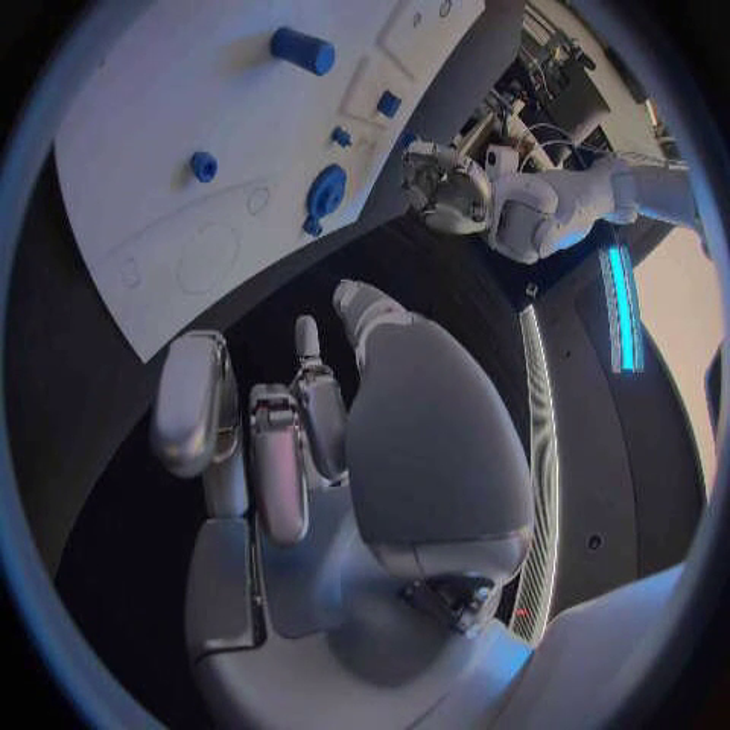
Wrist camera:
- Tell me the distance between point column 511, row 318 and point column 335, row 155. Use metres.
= 2.538
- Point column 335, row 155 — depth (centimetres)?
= 19.1
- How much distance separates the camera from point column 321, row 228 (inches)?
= 10.1
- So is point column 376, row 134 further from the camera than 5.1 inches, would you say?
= Yes
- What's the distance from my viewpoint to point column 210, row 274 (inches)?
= 6.3
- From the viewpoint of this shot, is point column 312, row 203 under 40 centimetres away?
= Yes
